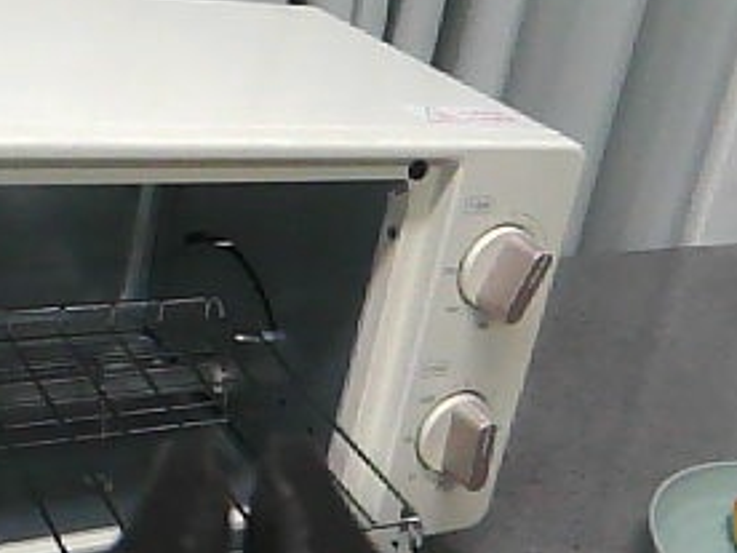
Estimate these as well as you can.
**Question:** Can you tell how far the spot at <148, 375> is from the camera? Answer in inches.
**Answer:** Roughly 24.5 in.

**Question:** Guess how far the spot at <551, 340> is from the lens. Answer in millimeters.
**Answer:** Roughly 850 mm.

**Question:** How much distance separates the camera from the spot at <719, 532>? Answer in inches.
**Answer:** Roughly 26.2 in.

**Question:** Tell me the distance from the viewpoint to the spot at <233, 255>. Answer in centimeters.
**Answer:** Roughly 60.3 cm.

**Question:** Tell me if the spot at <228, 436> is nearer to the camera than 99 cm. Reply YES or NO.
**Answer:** YES.

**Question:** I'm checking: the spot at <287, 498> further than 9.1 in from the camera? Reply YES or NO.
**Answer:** NO.

